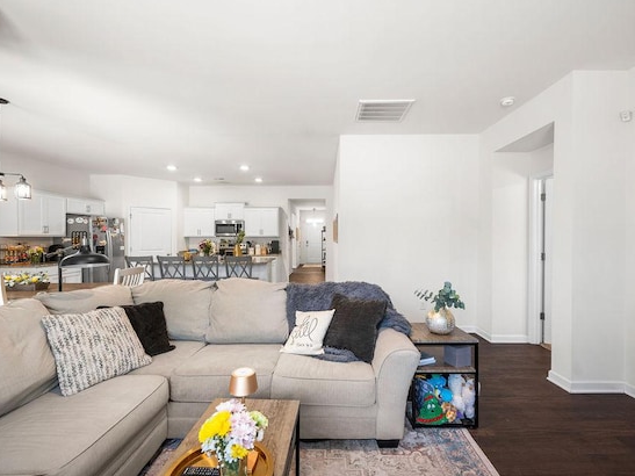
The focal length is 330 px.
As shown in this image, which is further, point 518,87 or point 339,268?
point 339,268

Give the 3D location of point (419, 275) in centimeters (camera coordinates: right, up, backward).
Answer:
(136, -50, -426)

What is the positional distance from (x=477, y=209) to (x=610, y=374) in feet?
7.30

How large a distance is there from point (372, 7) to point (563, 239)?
8.07ft

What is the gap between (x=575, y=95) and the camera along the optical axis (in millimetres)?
2703

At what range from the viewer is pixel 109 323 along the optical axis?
2105 millimetres

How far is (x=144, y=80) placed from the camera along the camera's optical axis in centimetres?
291

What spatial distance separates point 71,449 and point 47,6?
2.43 m

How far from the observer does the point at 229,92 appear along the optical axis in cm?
311

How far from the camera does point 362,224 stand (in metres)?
4.32

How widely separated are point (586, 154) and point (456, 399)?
2.29m

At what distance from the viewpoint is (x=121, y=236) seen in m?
6.70

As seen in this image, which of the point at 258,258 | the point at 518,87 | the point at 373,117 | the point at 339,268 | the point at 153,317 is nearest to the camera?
the point at 153,317

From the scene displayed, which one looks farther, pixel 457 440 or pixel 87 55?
pixel 87 55

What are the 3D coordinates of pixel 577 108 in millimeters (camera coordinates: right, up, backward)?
(2213, 1098, -2707)

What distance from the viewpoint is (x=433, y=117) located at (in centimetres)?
369

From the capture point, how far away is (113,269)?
21.6 ft

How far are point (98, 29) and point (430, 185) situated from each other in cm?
365

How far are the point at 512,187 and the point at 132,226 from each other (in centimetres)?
700

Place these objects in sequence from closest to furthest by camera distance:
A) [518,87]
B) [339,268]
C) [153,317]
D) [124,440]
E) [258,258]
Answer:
1. [124,440]
2. [153,317]
3. [518,87]
4. [339,268]
5. [258,258]

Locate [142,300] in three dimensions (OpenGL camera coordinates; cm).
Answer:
(-142, -51, -270)

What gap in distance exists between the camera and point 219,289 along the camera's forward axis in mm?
2752

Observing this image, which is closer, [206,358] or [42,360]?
[42,360]
